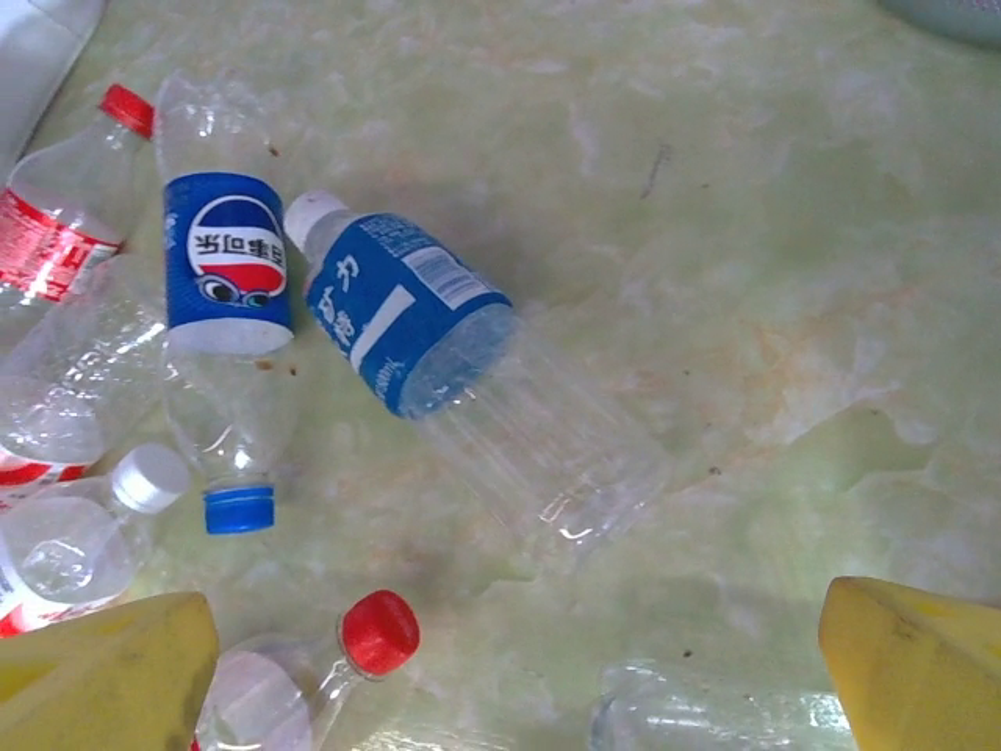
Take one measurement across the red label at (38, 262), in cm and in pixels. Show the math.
Physical size ≈ 4.3 cm
Endpoints: (25, 289), (58, 224)
Size in the image = √((58 - 25)² + (289 - 224)²) = 73 px
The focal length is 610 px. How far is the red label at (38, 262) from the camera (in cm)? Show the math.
Distance from the camera = focal length · physical size / size in the image = 610 · 4.3 / 73 = 35.9 cm
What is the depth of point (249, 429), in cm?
27.9
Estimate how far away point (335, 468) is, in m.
0.305
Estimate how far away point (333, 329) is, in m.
0.256
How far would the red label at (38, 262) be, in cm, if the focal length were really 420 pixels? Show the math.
Distance from the camera = focal length · physical size / size in the image = 420 · 4.3 / 73 = 24.7 cm
